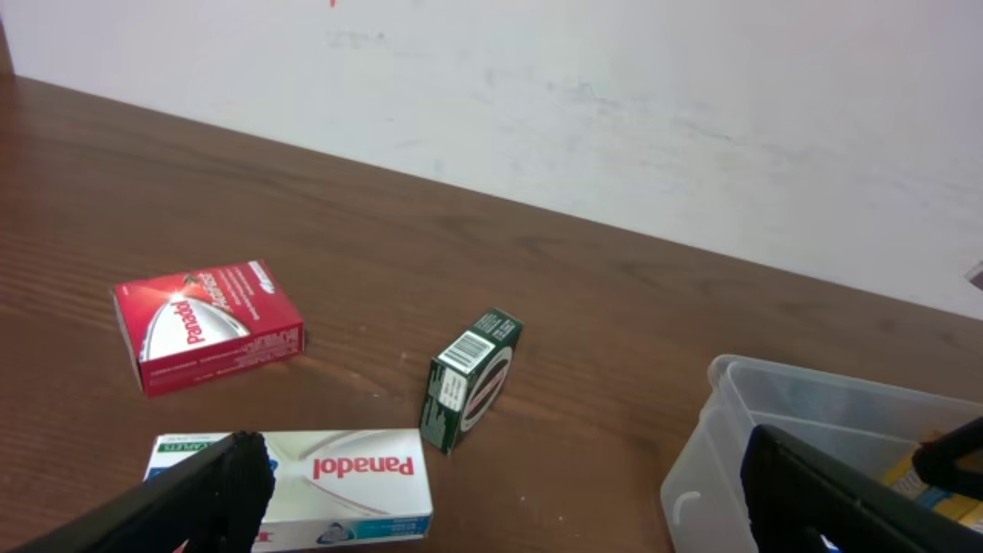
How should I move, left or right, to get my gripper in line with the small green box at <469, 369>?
left
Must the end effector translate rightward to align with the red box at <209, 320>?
nope
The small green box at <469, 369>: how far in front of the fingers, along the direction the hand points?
14.1 cm
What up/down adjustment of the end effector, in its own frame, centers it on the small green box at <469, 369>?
down: 8.5 cm
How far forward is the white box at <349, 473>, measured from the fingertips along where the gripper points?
9.9 cm
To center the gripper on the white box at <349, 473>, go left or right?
left
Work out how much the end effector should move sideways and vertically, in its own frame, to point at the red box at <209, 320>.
left: 16.6 cm, down: 7.7 cm
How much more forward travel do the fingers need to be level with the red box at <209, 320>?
17.7 cm
